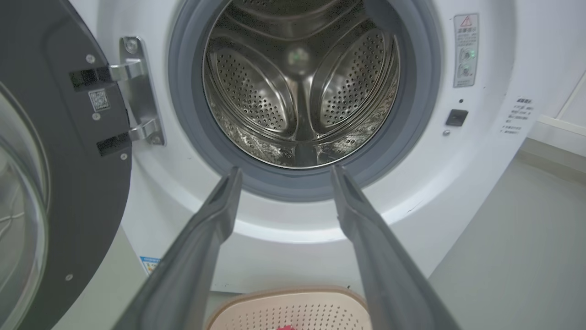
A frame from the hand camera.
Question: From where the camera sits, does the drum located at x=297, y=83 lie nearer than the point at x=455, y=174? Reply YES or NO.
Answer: NO.

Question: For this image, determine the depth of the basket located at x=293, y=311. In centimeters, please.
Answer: 43.8 cm.

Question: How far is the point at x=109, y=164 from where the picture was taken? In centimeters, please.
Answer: 26.2 cm.

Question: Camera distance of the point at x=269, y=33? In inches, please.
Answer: 22.9 in.

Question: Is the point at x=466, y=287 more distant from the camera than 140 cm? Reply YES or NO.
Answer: NO.

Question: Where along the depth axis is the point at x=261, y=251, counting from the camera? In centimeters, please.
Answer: 42.6 cm.

